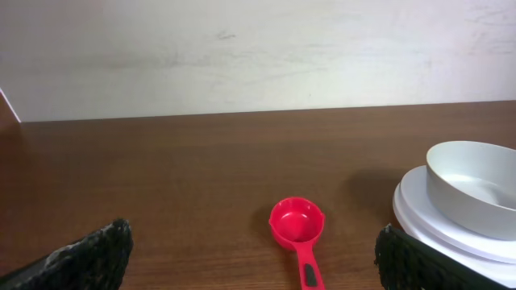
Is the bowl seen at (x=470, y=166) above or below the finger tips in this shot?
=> In the shot, the bowl seen at (x=470, y=166) is above the finger tips.
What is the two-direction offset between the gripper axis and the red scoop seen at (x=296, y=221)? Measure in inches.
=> To center the red scoop seen at (x=296, y=221) on the tool axis, the gripper moves 2 in to the right and 6 in down.
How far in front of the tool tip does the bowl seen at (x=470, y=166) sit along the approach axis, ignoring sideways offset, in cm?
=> Counting only the direction the gripper points, the bowl seen at (x=470, y=166) is ahead of the jaw tips by 20 cm.
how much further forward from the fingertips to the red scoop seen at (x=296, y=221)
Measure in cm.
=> The remaining forward travel before the fingers are even with the red scoop seen at (x=296, y=221) is 17 cm.
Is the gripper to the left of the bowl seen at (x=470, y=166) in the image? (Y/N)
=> Y
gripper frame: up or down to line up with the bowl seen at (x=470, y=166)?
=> To aim directly at the bowl seen at (x=470, y=166), the end effector must shift, in its own frame, down.
